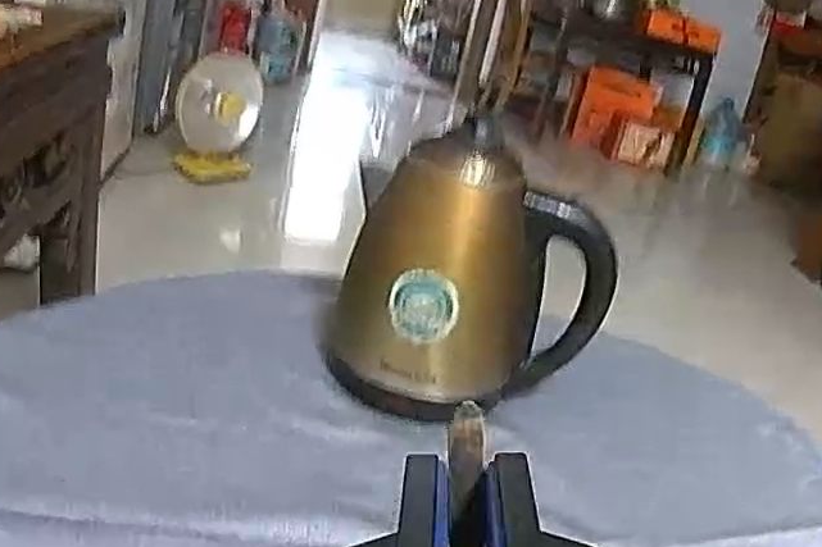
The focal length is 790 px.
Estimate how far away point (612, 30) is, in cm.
395.4
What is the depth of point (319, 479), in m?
0.54
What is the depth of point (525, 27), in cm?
435.5
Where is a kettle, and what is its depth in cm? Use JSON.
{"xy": [436, 311], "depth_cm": 59.7}
